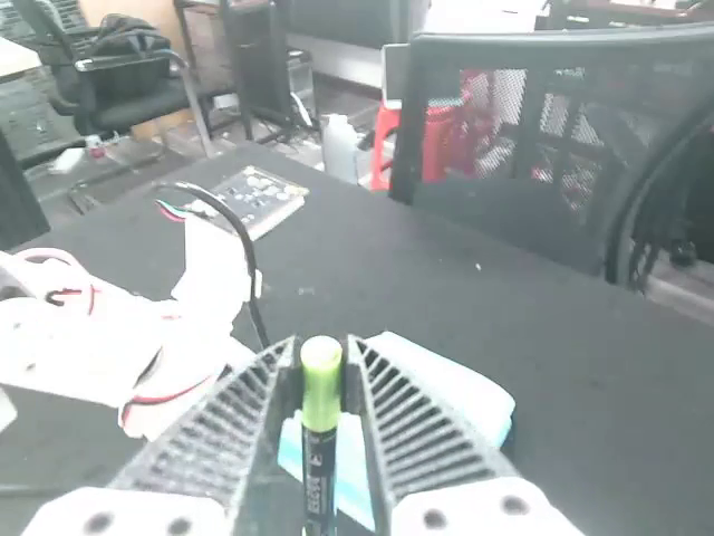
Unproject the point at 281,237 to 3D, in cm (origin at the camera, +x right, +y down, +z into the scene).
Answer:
(-8.1, -2.9, 58.6)

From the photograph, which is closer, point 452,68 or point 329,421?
point 329,421

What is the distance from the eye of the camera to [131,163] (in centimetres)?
212.2

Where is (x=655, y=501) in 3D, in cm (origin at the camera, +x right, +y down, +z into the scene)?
(20.2, 15.9, 33.4)

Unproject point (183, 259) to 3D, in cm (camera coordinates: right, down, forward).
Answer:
(-18.8, -0.3, 56.7)

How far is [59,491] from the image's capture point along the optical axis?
37.1 centimetres

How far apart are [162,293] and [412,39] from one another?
376 millimetres

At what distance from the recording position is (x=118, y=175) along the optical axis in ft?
6.753

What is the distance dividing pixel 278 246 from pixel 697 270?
132.8 cm

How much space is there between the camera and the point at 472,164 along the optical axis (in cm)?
63.0

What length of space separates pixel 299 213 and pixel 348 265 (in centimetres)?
11.8

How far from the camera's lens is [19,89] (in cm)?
175.6

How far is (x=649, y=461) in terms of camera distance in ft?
1.165

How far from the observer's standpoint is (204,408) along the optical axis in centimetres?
9.8

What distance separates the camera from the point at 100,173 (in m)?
2.065

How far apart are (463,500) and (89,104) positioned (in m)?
1.844

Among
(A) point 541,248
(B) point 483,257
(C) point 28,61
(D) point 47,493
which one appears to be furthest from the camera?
(C) point 28,61

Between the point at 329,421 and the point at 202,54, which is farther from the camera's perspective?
the point at 202,54

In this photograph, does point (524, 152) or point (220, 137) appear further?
point (220, 137)

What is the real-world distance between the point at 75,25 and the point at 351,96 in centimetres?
121.8

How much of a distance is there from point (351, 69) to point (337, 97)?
0.590 feet

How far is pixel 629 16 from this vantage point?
102.2cm

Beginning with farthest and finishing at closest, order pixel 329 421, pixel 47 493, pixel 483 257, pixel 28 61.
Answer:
pixel 28 61 > pixel 483 257 > pixel 47 493 > pixel 329 421
